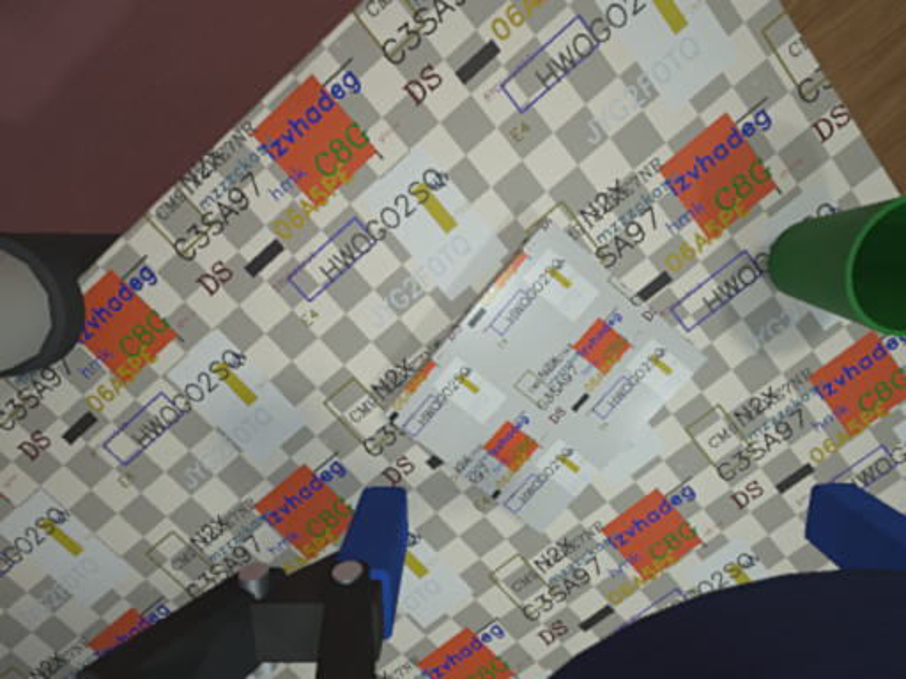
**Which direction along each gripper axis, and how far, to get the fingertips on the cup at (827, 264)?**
15.9 cm to the right, 4.5 cm up and 16.0 cm forward, relative to the hand.

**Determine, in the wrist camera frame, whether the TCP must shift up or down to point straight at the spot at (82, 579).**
Move down in the image.

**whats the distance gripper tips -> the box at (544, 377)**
Around 19.8 cm to the box at (544, 377).

